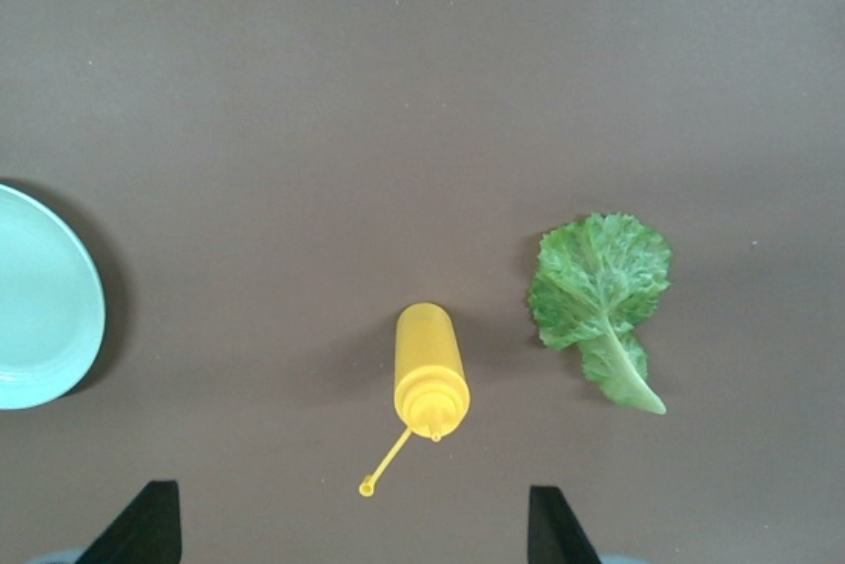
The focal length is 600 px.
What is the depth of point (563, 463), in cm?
54.5
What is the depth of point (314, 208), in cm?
47.9
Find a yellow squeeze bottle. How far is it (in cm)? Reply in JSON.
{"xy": [430, 383], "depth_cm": 36.6}
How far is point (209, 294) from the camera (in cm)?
50.2
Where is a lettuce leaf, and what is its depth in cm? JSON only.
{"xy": [601, 278], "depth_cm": 47.6}
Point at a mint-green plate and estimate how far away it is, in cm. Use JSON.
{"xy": [3, 298], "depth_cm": 50.0}
